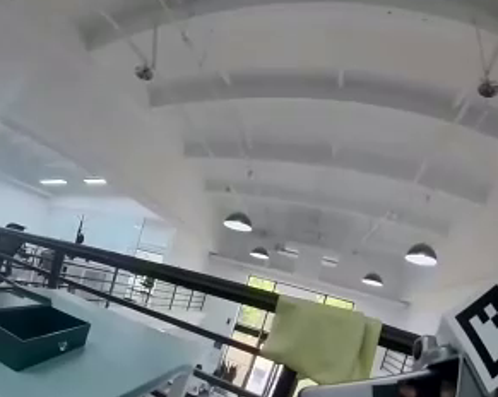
Q1. distance from camera to the box @ (21, 329)?
A1. 0.34m

Q2. distance from camera to the point at (31, 96)?
A2. 2.19m

Q3. distance from camera to the point at (318, 310)?
A3. 0.90m

Q4. distance from camera to the point at (7, 307)?
A4. 0.31m

Q5. distance from camera to the point at (327, 201)?
A5. 5.62m

Q6. distance from camera to the point at (277, 284)?
A6. 6.43m

